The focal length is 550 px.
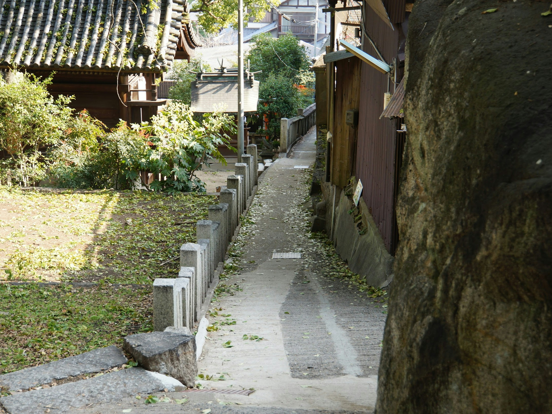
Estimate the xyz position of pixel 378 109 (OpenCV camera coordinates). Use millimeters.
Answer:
(1494, -1422, 8010)

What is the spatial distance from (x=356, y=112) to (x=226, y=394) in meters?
6.73

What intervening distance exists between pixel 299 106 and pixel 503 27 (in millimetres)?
23521

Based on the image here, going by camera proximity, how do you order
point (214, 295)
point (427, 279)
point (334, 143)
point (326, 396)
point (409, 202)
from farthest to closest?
point (334, 143) → point (214, 295) → point (326, 396) → point (409, 202) → point (427, 279)

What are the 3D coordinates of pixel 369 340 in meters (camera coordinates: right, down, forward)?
(0.88, 1.26, 5.17)

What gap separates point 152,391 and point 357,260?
4.95 m

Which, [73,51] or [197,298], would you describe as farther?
[73,51]

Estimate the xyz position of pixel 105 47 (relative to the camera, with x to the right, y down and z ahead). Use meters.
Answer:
(-3.98, -3.73, 12.78)

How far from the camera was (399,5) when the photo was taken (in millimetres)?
6639

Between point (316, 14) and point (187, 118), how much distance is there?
28.0 meters

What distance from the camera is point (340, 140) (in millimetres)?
10504

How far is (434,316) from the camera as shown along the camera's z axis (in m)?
2.42

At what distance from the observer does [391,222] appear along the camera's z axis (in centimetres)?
699

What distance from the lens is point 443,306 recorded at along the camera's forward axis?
2.37 m

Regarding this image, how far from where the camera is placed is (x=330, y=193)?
11535 millimetres

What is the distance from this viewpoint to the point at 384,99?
294 inches

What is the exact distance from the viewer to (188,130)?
12490mm

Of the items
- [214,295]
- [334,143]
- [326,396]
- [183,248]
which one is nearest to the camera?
[326,396]

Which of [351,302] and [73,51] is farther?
[73,51]

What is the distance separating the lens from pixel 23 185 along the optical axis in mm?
12104

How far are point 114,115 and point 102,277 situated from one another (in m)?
7.29

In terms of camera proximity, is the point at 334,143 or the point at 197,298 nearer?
the point at 197,298

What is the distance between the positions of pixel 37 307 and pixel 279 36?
86.8ft
